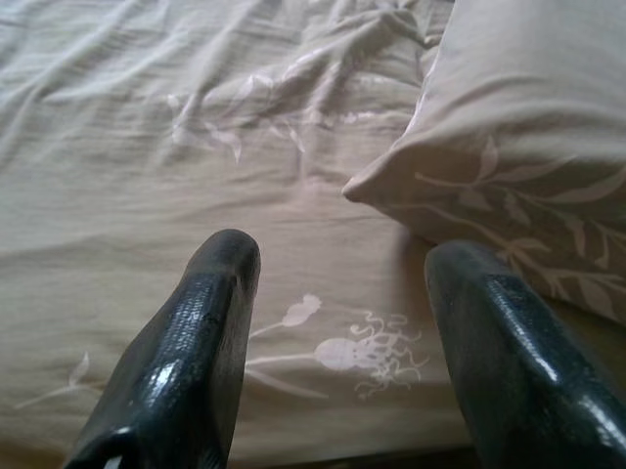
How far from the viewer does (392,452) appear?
0.899 feet

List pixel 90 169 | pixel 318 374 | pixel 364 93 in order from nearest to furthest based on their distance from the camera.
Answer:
pixel 318 374 → pixel 90 169 → pixel 364 93

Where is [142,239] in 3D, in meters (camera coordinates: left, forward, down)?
(0.131, 0.293, 0.004)

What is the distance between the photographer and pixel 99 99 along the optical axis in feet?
1.14

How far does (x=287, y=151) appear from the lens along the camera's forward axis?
0.34 metres

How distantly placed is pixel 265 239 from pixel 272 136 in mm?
102

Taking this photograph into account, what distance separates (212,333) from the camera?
0.06 m

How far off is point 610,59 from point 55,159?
415mm

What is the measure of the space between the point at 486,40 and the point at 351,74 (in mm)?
136

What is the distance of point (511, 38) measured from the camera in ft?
0.90

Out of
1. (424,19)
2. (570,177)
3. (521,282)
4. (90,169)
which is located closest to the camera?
(521,282)

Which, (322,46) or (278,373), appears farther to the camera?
(322,46)

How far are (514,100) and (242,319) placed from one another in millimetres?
228

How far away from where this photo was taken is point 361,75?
0.39m

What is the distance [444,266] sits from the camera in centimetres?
9.3

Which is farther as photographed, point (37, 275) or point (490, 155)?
point (37, 275)

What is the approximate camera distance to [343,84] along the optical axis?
1.241 feet

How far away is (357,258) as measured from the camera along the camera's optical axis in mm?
299

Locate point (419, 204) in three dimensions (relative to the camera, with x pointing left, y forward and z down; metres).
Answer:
(-0.072, 0.276, -0.021)

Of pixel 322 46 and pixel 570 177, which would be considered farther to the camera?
pixel 322 46

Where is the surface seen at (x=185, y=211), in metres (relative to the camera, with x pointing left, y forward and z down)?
(0.103, 0.307, -0.018)

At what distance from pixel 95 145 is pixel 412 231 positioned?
0.27 m

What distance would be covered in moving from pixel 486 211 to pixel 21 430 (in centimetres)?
32.6
